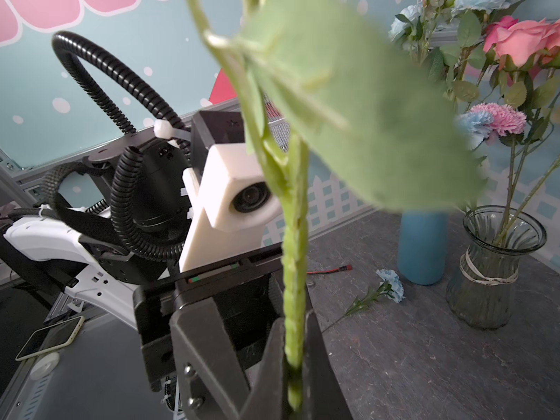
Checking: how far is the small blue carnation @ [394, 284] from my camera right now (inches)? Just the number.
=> 20.3
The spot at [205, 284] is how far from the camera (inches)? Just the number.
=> 5.3
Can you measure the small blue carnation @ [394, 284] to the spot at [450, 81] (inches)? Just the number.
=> 15.3
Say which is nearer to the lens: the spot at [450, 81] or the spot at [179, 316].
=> spot at [179, 316]
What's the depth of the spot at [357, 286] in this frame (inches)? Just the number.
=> 23.1
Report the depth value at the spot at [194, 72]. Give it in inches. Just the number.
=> 20.1
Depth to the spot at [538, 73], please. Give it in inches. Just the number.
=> 13.1
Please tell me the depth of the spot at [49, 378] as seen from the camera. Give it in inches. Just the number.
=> 24.5
